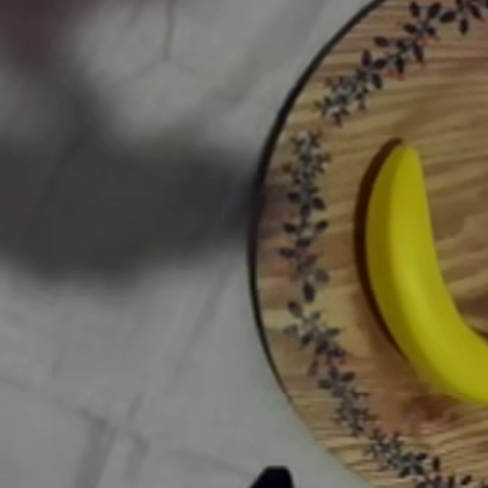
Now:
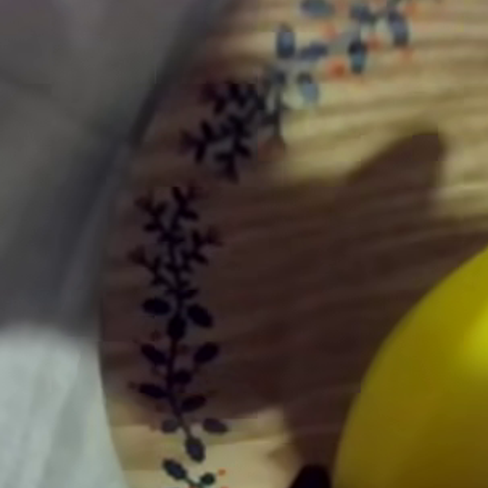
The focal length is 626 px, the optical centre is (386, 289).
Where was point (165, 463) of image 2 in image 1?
[289, 304]
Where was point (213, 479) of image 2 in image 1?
[318, 315]
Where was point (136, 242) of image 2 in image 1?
[283, 160]
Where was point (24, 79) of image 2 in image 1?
[212, 71]
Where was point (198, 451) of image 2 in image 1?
[311, 295]
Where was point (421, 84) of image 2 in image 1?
[429, 81]
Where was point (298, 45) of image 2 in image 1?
[369, 60]
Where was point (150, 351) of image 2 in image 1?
[288, 227]
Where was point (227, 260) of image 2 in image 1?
[333, 171]
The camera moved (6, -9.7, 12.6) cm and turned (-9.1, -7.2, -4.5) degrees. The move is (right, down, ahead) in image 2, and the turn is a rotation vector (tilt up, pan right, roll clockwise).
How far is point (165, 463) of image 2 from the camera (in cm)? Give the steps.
Match in image 1: (289, 304)
Lens distortion: too large to triangulate
Depth ≈ 17.9 cm
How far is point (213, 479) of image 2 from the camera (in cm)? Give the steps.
Match in image 1: (318, 315)
Lens distortion: too large to triangulate
Depth ≈ 18.4 cm
